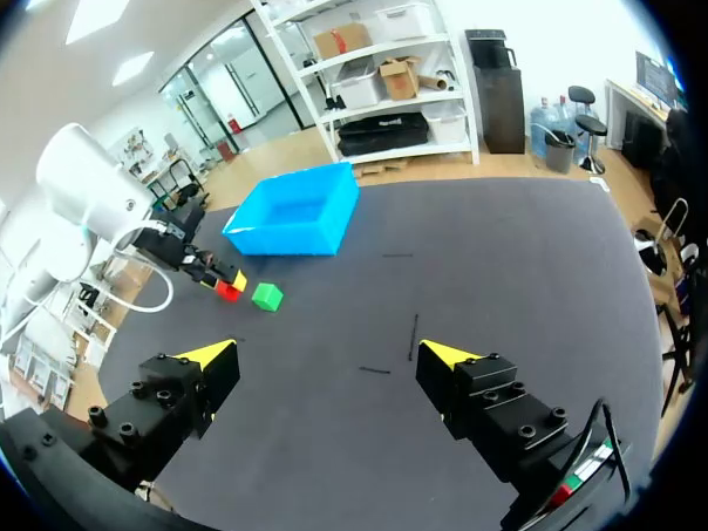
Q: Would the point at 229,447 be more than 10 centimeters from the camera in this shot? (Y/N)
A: Y
